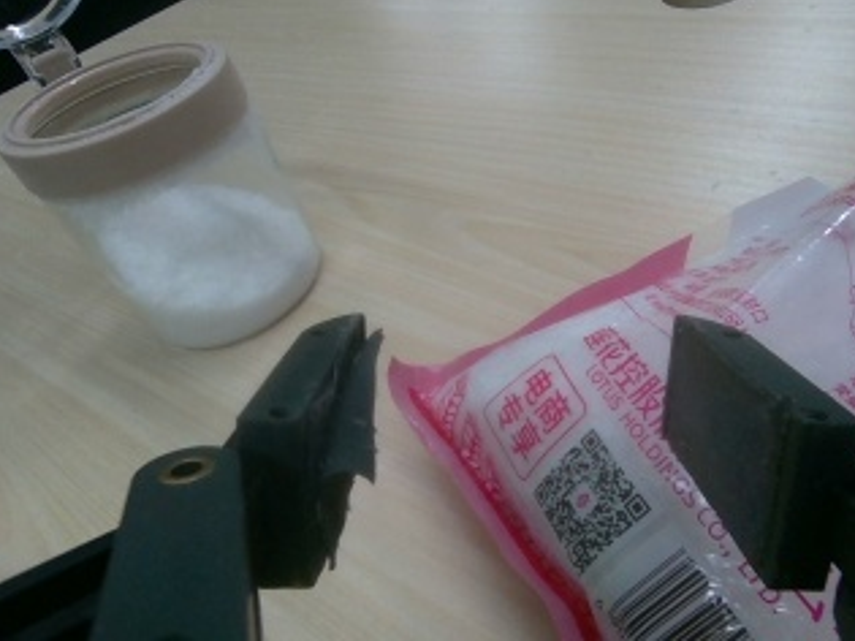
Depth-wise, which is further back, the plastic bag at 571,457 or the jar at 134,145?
jar
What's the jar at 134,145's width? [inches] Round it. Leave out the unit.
3
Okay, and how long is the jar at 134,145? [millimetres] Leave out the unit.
116
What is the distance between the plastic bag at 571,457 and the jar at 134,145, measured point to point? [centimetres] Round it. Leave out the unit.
15
